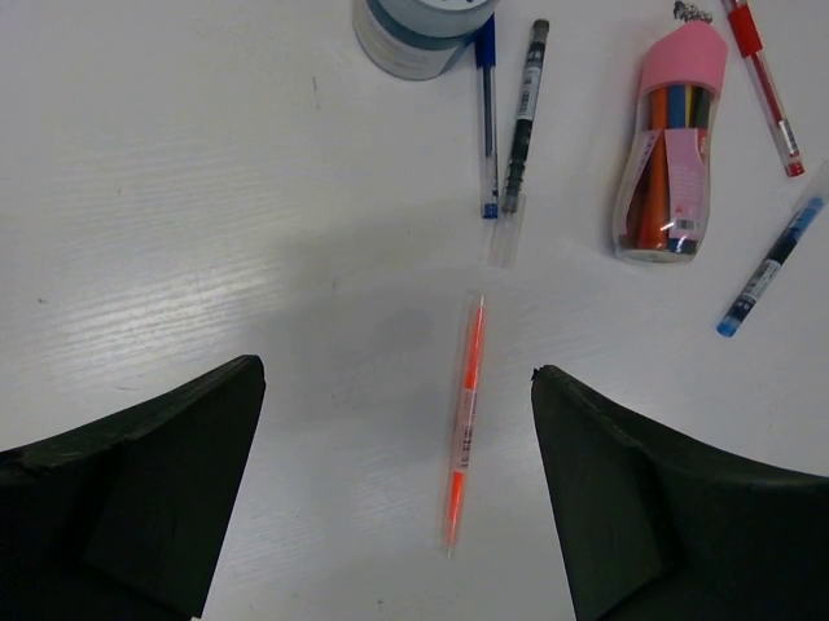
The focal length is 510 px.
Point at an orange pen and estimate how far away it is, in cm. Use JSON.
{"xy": [461, 443], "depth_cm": 29.3}
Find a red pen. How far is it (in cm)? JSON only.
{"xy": [741, 18], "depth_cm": 31.3}
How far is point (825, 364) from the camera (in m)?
0.35
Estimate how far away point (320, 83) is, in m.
0.27
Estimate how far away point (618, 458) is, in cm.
8.6
